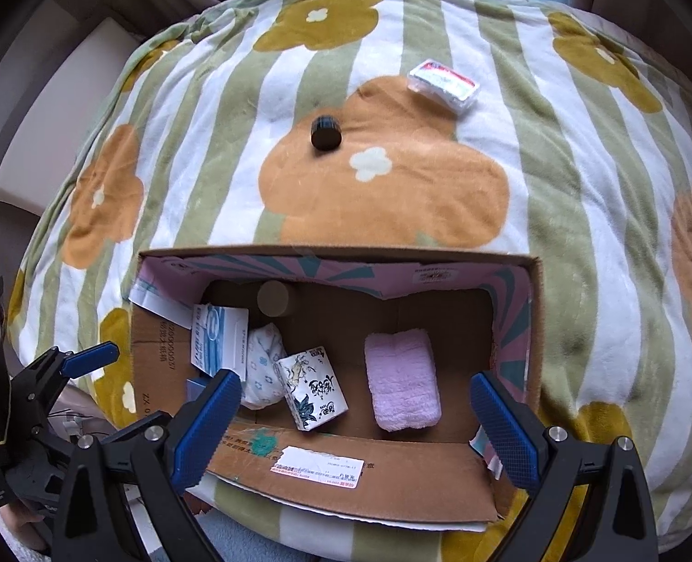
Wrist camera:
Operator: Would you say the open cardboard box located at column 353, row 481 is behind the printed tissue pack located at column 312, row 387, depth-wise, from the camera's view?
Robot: No
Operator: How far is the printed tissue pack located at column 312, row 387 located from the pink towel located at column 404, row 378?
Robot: 6.9 cm
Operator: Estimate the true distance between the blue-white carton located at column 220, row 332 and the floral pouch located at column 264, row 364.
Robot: 4.4 cm
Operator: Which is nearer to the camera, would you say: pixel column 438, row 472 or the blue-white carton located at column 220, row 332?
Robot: Pixel column 438, row 472
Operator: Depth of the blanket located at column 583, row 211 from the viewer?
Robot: 18.8 cm
